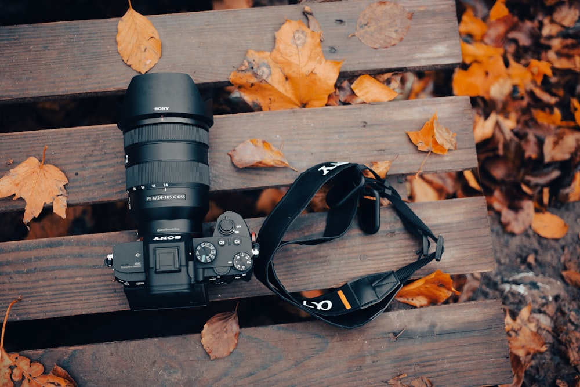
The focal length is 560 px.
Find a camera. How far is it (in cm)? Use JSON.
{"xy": [173, 199], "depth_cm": 49.8}
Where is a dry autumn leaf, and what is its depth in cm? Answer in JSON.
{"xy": [287, 71], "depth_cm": 57.6}
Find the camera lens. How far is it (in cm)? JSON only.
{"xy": [166, 153], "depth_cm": 50.0}
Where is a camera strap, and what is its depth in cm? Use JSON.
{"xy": [337, 223], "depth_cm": 57.1}
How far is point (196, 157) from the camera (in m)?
0.513
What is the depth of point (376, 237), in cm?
58.3
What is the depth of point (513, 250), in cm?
69.1
